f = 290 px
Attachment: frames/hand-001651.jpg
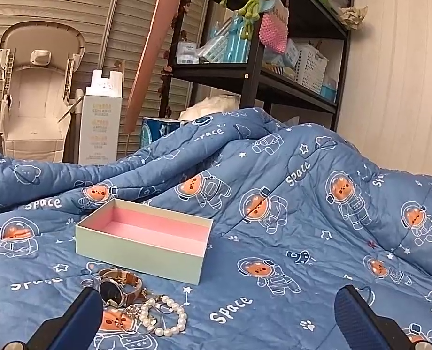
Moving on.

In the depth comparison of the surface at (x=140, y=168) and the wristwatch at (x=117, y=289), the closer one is the wristwatch at (x=117, y=289).
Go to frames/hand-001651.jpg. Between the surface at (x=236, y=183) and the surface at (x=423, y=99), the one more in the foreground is the surface at (x=236, y=183).
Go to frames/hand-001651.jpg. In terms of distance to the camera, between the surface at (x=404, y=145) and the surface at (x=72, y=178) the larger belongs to the surface at (x=404, y=145).
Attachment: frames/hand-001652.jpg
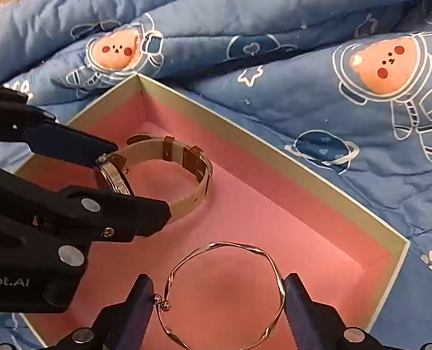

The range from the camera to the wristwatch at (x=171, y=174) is 19.9 cm.
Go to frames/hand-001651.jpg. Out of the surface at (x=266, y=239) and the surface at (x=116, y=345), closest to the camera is the surface at (x=116, y=345).
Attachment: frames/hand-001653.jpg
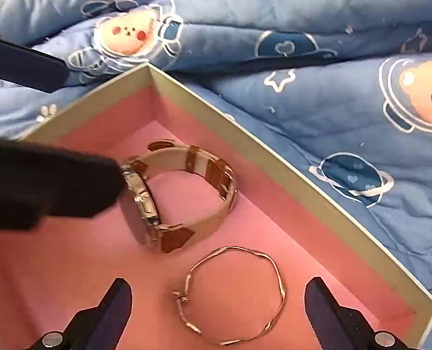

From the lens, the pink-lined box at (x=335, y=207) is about 11.2 cm away.
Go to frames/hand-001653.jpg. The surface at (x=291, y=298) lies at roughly 13.5 cm from the camera.
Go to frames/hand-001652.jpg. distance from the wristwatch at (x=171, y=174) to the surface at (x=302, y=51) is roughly 13.9 cm
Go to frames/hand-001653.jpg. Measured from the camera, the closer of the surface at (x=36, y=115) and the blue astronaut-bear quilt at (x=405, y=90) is the blue astronaut-bear quilt at (x=405, y=90).
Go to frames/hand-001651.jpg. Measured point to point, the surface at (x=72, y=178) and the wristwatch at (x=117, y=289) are 30.8 cm apart.
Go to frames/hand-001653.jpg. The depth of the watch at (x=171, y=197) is 16.3 cm.
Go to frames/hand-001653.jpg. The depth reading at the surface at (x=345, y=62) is 17.0 cm.
